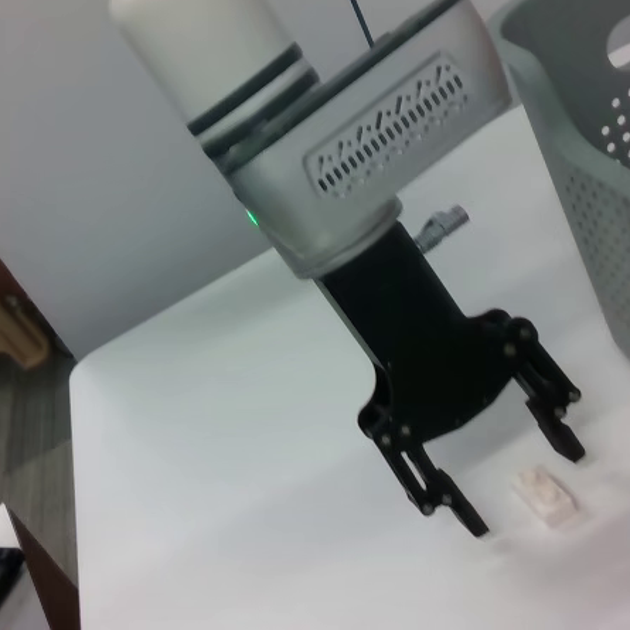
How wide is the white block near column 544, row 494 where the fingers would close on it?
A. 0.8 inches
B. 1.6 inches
A
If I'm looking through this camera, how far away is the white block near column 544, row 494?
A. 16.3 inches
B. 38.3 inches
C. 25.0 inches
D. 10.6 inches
A
